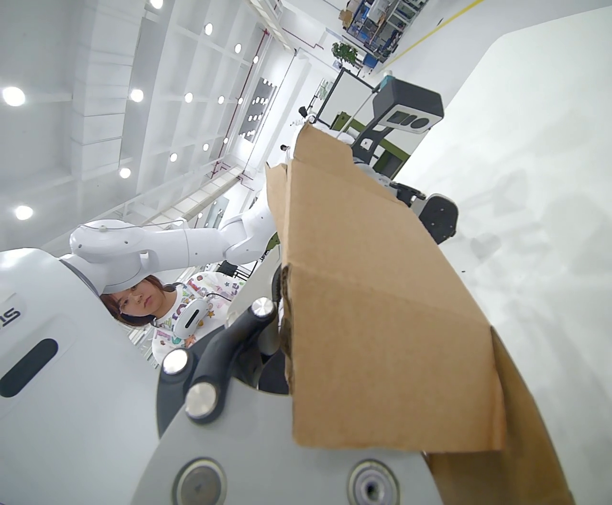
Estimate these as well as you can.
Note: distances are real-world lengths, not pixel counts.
| the point at x=79, y=181–the point at x=524, y=14 distance | 5.57 m |
| camera range to the point at x=253, y=113 | 5.44 m |
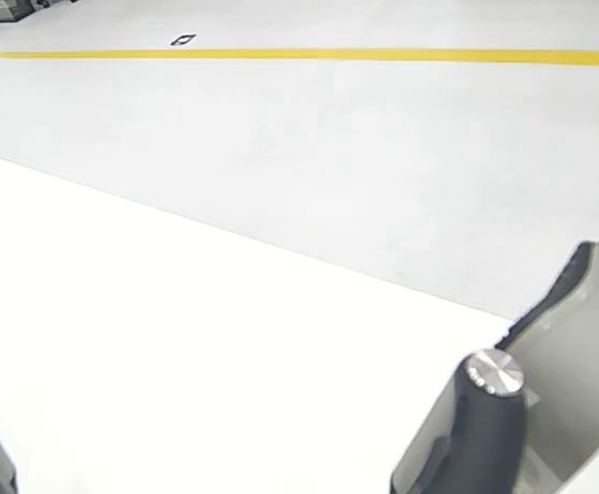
| the point at x=132, y=291–the point at x=215, y=269 distance | 0.08 m |
| camera range to the point at x=215, y=269 | 0.45 m |
